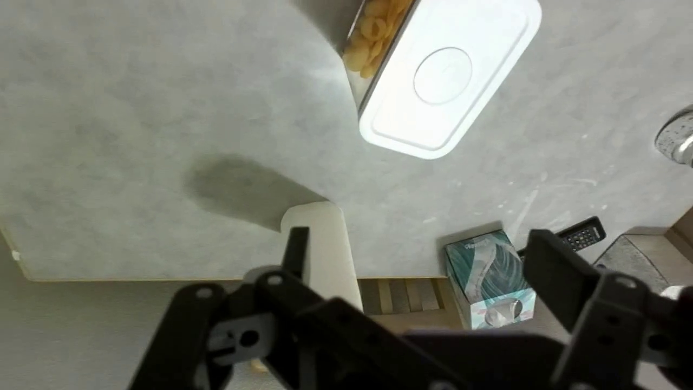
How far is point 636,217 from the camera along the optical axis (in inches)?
30.58

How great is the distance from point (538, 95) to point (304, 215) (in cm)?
38.1

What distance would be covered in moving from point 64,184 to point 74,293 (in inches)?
11.20

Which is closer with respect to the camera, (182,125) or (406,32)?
(406,32)

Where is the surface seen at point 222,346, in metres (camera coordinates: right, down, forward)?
(-0.035, 0.041, 0.110)

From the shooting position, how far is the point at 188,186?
580 mm

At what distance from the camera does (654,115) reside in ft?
1.996

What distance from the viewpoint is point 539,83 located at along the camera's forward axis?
0.543 m

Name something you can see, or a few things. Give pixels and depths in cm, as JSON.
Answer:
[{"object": "lid", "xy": [449, 75], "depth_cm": 33.7}]

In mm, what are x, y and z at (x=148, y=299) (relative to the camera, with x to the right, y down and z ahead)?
(-375, 192, 746)

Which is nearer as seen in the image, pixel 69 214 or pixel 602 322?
pixel 602 322

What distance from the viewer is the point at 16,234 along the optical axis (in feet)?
1.956

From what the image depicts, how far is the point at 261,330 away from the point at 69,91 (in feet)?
1.610

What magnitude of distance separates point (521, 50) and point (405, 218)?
15.56 inches

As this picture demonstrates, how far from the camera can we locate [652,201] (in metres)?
0.749

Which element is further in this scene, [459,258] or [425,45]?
[459,258]

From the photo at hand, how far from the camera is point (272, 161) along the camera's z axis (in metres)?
0.572

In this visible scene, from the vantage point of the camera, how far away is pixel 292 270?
12.5 cm
